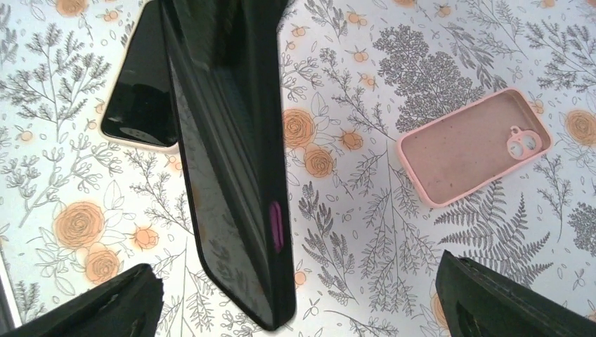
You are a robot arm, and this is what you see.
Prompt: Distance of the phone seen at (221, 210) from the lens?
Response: ~4.9 in.

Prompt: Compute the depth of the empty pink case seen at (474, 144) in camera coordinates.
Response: ~11.6 in.

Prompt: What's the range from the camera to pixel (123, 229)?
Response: ~10.0 in.

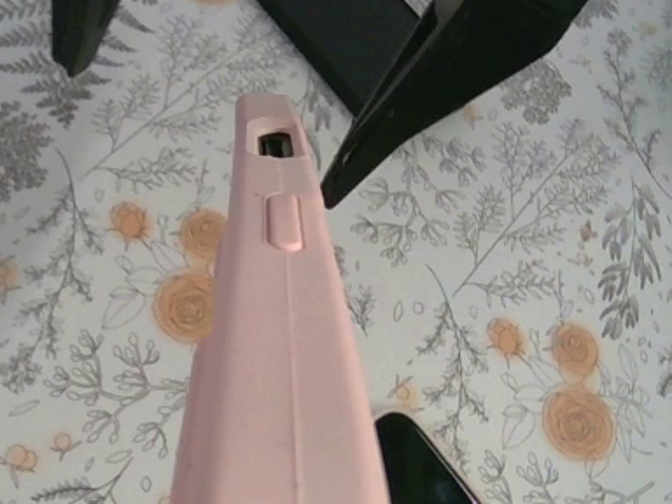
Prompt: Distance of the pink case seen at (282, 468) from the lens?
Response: ~2.4 in.

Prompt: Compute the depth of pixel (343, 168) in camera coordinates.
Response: ~8.3 in.

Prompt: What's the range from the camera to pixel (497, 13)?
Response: ~6.7 in.

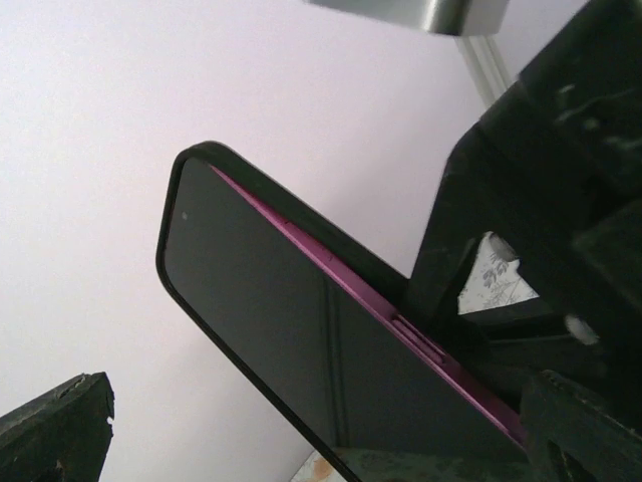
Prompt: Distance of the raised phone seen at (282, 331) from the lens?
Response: ~5.7 in.

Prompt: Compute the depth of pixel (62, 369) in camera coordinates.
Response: ~14.3 in.

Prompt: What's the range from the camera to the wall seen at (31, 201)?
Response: ~13.0 in.

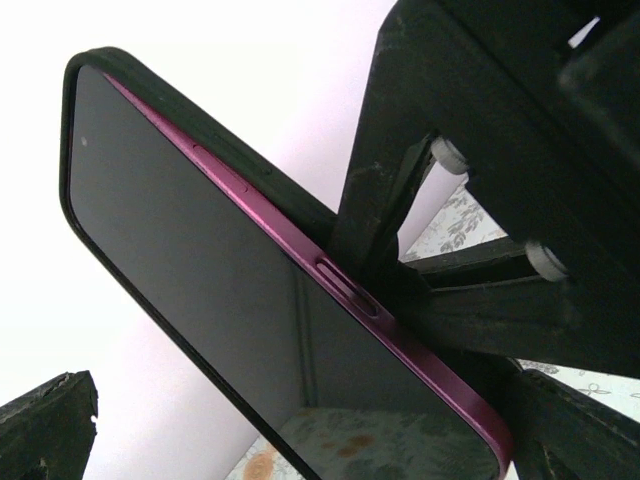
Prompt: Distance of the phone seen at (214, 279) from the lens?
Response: ~4.6 in.

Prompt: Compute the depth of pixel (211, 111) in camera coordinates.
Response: ~15.9 in.

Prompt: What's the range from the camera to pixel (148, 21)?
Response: ~14.0 in.

